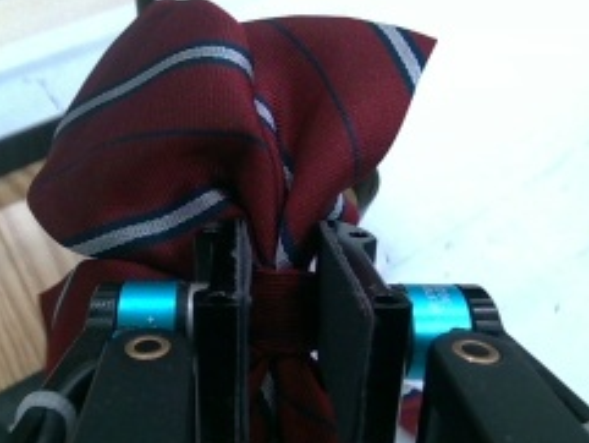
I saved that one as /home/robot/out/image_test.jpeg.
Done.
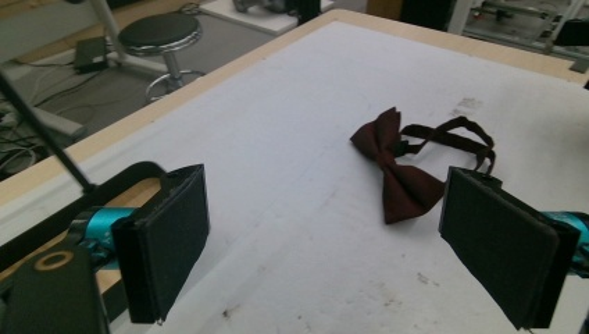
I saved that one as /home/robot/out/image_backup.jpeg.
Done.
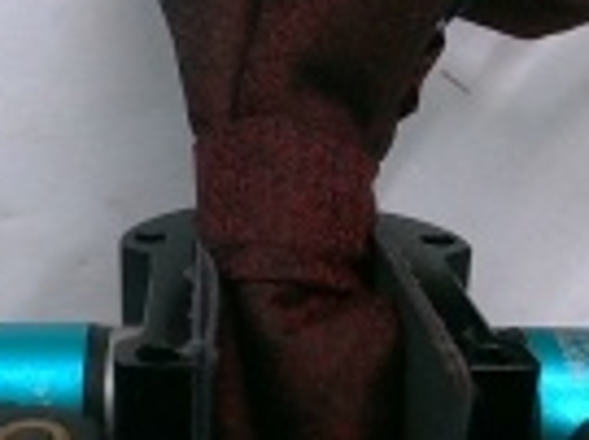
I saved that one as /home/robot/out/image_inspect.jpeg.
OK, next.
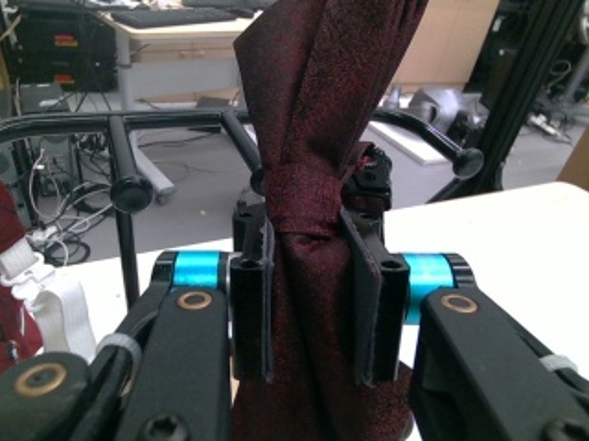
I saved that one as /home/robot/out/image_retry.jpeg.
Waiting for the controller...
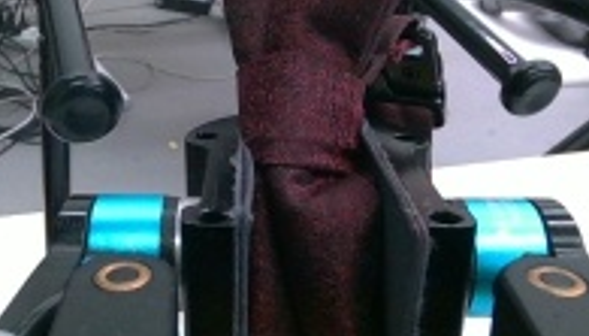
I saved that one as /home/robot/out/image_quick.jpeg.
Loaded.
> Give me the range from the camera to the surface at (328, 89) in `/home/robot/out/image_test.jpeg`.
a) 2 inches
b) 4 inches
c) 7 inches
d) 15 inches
b
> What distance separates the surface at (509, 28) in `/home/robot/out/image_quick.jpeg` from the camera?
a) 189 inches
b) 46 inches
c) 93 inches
c
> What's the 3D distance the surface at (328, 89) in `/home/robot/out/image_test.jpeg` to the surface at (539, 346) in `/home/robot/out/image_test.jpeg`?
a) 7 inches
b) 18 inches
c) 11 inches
a
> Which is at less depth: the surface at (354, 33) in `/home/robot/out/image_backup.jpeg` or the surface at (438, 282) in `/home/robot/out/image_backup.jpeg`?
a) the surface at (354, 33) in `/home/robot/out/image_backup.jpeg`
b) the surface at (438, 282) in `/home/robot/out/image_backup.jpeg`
b
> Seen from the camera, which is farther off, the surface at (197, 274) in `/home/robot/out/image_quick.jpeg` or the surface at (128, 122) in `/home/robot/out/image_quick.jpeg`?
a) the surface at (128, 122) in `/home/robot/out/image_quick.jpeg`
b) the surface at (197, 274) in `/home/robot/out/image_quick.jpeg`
a
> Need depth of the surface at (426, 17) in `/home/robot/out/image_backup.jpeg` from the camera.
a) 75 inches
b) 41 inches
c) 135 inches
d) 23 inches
a
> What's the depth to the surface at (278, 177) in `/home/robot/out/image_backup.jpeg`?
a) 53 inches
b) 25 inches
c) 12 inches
c
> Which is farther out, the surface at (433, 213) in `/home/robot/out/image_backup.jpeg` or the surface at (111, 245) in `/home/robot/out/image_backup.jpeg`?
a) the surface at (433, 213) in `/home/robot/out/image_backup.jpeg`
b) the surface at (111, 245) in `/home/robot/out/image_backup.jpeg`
a
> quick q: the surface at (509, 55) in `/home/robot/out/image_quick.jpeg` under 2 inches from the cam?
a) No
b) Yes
a
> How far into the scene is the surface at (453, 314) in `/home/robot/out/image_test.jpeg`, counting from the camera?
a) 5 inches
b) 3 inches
b
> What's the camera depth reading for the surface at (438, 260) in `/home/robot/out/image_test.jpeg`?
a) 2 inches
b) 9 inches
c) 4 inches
b
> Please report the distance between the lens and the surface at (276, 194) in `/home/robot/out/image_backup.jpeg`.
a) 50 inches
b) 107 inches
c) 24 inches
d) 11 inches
d
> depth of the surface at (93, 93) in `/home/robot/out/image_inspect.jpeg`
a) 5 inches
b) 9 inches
a
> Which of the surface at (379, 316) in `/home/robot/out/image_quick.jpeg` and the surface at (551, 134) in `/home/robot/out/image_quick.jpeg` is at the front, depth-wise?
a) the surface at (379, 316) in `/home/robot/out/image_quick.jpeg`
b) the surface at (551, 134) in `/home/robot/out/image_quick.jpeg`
a
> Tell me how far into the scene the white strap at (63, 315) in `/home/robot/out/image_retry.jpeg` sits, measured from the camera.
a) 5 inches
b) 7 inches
a
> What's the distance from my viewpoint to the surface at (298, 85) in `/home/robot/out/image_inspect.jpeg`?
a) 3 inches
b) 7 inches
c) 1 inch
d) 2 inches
a
